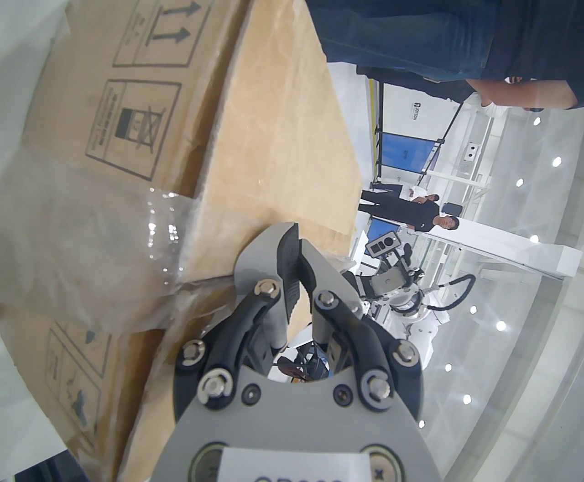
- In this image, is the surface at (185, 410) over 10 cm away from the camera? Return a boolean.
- False
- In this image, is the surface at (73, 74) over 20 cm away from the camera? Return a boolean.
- False
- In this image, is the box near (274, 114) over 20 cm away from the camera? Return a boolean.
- False
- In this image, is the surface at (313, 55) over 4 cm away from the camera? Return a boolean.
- True
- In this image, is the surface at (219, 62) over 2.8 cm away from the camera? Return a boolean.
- True
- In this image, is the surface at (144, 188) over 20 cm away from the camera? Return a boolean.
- False
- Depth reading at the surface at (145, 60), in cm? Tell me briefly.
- The z-distance from the camera to the surface at (145, 60) is 7.4 cm.
